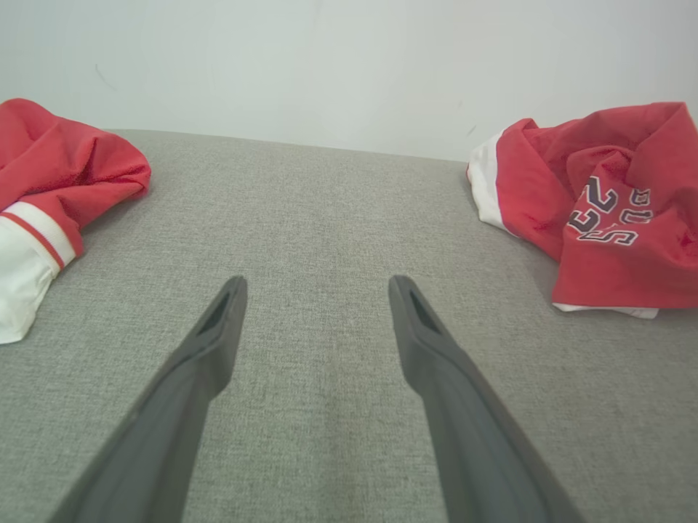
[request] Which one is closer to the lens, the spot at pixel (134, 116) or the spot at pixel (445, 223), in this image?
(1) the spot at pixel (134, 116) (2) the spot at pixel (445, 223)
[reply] (2)
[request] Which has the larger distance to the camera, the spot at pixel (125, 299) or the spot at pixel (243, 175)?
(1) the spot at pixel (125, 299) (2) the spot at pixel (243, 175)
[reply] (2)
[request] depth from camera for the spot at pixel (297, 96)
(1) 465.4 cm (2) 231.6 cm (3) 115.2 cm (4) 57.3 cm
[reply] (4)
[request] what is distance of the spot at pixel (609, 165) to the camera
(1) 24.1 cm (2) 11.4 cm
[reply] (1)
